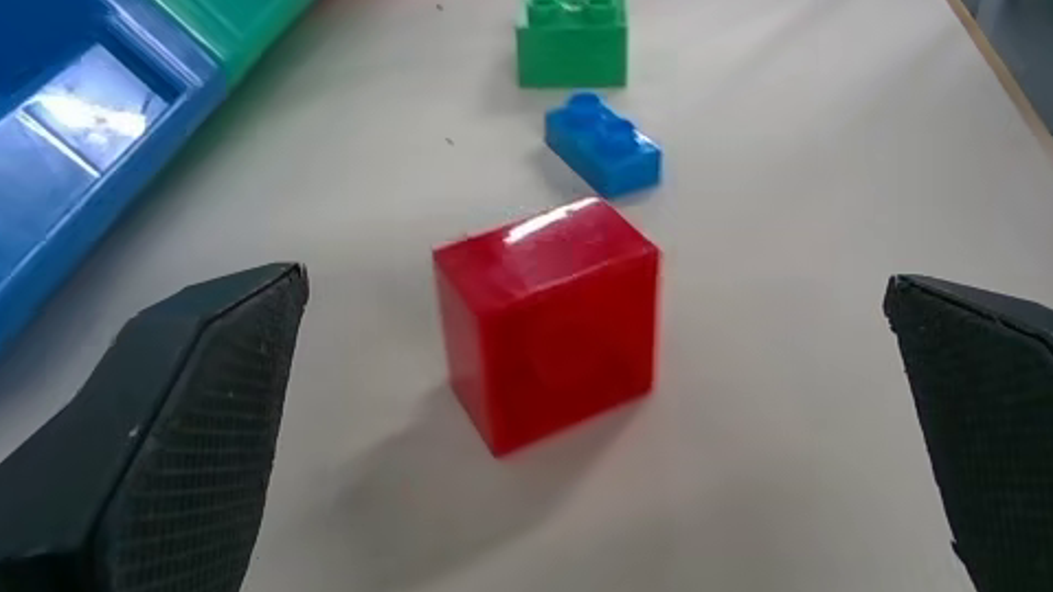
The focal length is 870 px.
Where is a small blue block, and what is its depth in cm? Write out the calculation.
Position in the image: (604, 148)
Opposite edges: (578, 174), (626, 120)
Size in the image = √((626 - 578)² + (174 - 120)²) = 72 px
True size ≈ 1.8 cm
Distance from the camera = focal length · true size / size in the image = 870 · 1.8 / 72 = 21.8 cm
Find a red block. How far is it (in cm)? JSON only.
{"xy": [549, 297], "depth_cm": 13.6}
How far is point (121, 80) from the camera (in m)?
0.187
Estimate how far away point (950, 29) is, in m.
0.280
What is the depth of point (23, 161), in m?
0.159
